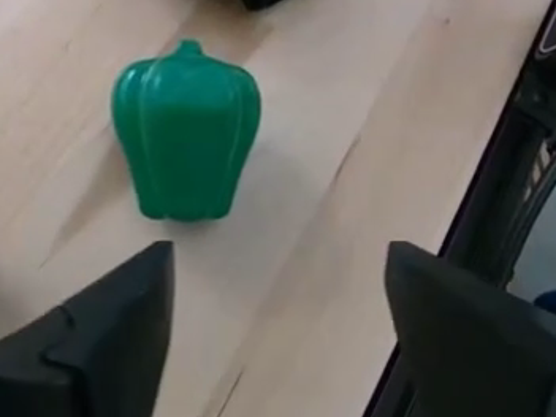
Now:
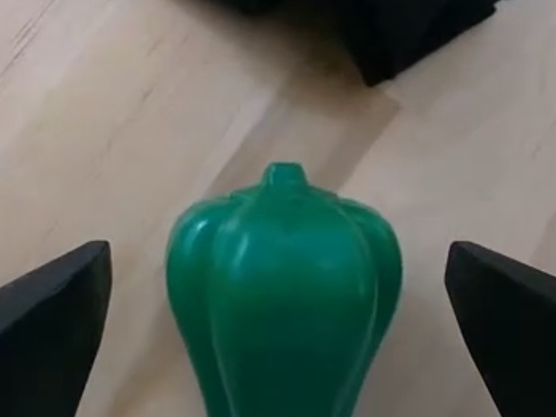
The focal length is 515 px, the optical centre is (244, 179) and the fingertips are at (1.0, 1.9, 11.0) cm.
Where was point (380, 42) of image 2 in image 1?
out of view
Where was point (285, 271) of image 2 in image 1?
[185, 93]
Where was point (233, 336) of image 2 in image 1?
[155, 134]
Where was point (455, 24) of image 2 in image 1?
out of view
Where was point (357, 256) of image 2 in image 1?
[230, 87]
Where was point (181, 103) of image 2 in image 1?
[119, 19]
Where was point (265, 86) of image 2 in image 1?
[179, 11]
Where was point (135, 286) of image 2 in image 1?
[88, 141]
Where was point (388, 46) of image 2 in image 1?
out of view
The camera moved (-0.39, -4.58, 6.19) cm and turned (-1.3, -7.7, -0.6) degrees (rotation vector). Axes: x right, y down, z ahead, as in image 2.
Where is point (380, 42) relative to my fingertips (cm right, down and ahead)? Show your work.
Same point in image 1: out of view, so can't triangulate
Estimated depth ~ 11.8 cm
Right of the camera = (x - centre x) * depth / focal length = (380 - 244) * 11.8 / 515 = 3.1 cm
Down from the camera = (y - centre y) * depth / focal length = (42 - 179) * 11.8 / 515 = -3.1 cm
Offset = (right, down, depth) - fingertips = (3.1, -3.1, 11.8) - (1.0, 1.9, 11.0) = (2.1, -5.0, 0.8) cm
If I closed now, would that point be between the fingertips? no
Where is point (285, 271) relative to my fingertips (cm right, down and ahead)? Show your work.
Same point in image 1: (185, 93)
Lens distortion: small
Without the rotation = (185, 93) rotated by (1.3, 7.7, 0.6) degrees = (255, 81)
Disparity in y = 81 - 271 = -190 px
Pixels from centre = 81 - 179 = -98 px
Depth = (focal length * move down - pixels from centre * move ahead) / disparity = (515 * (-4.58) - (-98) * 6.19) / (-190) = (-2358.7 - (-606.62)) / (-190) = -1752.08 / (-190) = 9.2 cm
Right of the camera = (x - centre x) * depth / focal length = (285 - 244) * 9.2 / 515 = 0.7 cm
Down from the camera = (y - centre y) * depth / focal length = (271 - 179) * 9.2 / 515 = 1.6 cm
Offset = (right, down, depth) - fingertips = (0.7, 1.6, 9.2) - (1.0, 1.9, 11.0) = (-0.3, -0.3, -1.8) cm
If I closed now, would that point be between the fingertips? yes
